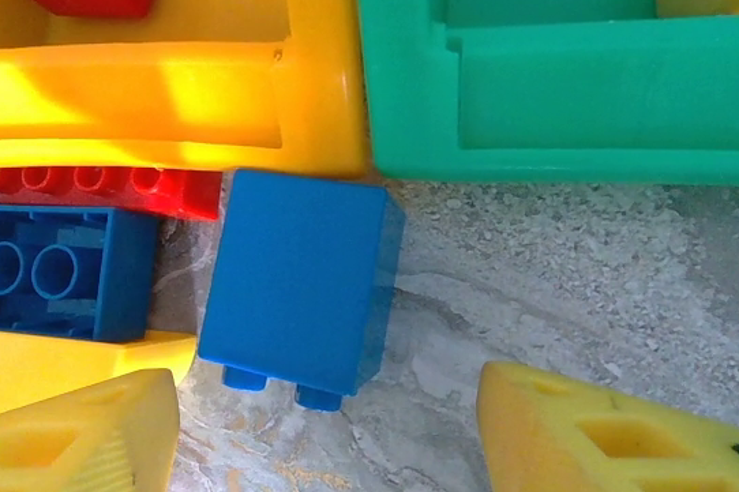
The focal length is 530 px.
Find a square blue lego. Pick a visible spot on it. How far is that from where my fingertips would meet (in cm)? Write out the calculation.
Where the fingertips would meet: at (328, 391), depth ≈ 9.3 cm
Square blue lego: at (300, 278), depth ≈ 10.1 cm
Ahead = object depth - fingertip depth = 10.1 - 9.3 = 0.8 cm
Right of the fingertips ≈ -0.5 cm
Down from the fingertips ≈ -1.9 cm
Total distance = sqrt(ahead^2 + right^2 + down^2) = sqrt(0.8^2 + (-0.5)^2 + (-1.9)^2) = 2.1 cm
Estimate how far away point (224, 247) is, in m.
0.106
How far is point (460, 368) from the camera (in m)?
0.120
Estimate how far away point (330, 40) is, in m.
0.086
